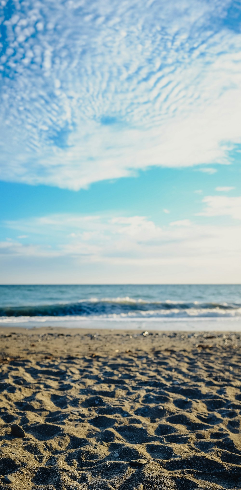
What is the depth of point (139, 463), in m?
2.500
